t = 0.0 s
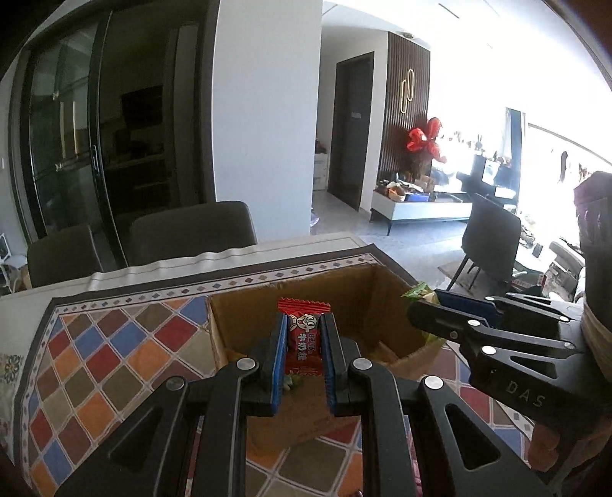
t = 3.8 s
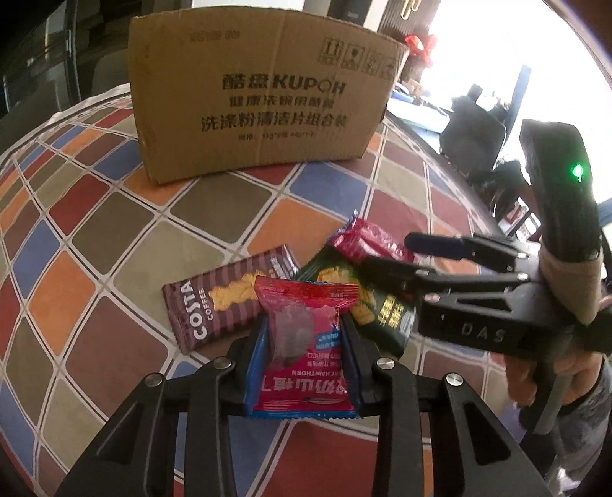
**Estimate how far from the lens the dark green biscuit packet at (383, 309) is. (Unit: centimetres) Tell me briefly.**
Roughly 14 cm.

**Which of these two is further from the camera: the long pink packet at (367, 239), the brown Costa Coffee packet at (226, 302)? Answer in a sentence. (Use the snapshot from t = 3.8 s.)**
I think the long pink packet.

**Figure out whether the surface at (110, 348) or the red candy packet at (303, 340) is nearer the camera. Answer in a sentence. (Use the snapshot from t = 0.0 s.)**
Pretty sure it's the red candy packet at (303, 340).

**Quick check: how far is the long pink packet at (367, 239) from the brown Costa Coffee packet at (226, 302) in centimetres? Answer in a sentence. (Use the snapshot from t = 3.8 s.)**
It's about 11 cm.

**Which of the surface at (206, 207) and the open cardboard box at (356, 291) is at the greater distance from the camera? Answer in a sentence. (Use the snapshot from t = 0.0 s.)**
It's the surface at (206, 207).

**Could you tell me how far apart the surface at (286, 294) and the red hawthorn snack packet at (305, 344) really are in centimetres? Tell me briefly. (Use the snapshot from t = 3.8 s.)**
Approximately 3 cm.

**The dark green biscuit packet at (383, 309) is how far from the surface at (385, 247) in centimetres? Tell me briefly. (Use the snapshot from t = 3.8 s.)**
Straight line: 5 cm.

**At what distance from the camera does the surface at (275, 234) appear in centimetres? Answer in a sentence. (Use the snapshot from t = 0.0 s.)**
That's 153 cm.

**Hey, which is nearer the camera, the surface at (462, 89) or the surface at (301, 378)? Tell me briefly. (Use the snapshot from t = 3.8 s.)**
Going with the surface at (301, 378).

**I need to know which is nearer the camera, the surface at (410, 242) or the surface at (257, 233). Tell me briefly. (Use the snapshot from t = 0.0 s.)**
The surface at (257, 233), by the look of it.

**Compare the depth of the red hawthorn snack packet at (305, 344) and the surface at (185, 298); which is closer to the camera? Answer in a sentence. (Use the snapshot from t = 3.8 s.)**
That would be the red hawthorn snack packet at (305, 344).

